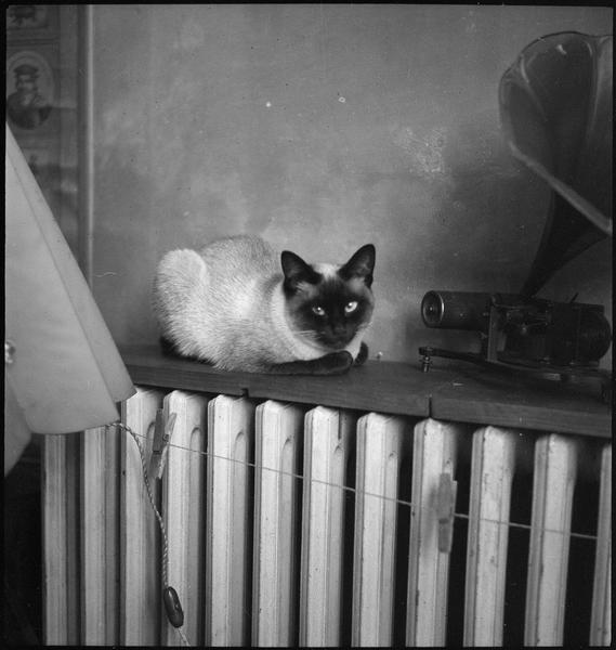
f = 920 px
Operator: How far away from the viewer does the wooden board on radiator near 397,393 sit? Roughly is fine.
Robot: Around 101 cm.
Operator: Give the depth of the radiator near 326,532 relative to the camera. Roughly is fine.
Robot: The depth is 104 cm.
